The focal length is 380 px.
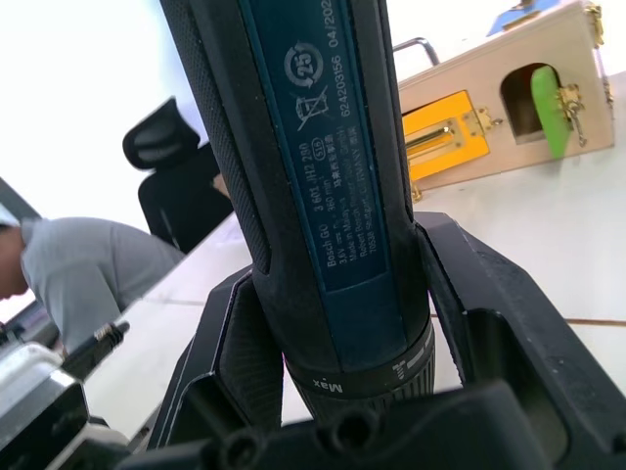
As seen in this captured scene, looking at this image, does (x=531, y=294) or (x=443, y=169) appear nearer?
(x=531, y=294)

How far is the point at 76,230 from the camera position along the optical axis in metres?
0.89

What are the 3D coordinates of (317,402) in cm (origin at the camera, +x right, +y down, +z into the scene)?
(0.1, 3.8, 8.4)

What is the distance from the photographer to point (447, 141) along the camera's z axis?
1.248 feet

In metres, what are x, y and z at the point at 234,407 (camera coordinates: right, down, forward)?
(-0.013, 0.028, 0.061)

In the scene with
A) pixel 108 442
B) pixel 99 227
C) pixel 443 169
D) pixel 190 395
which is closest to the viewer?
pixel 190 395

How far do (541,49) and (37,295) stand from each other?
101.3 centimetres

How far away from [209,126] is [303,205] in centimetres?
2.0

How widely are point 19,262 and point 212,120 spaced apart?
1037mm

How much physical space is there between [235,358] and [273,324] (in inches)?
0.56

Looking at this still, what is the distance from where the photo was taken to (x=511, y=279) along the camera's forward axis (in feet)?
0.20

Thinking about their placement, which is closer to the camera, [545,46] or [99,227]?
[545,46]

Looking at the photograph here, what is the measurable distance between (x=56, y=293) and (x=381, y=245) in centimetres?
98.2

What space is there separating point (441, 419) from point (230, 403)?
35mm

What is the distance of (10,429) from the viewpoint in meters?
0.12

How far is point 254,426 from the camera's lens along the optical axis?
6.4 cm

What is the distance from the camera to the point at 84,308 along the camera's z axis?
84.3cm

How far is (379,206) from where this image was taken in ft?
0.22

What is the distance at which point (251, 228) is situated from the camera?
0.07m

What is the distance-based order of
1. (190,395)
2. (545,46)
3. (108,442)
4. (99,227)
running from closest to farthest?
1. (190,395)
2. (108,442)
3. (545,46)
4. (99,227)

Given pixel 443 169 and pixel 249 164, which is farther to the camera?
pixel 443 169

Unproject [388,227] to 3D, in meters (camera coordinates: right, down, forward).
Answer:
(0.013, -0.001, 0.068)

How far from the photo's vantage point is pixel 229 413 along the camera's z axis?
6.2cm
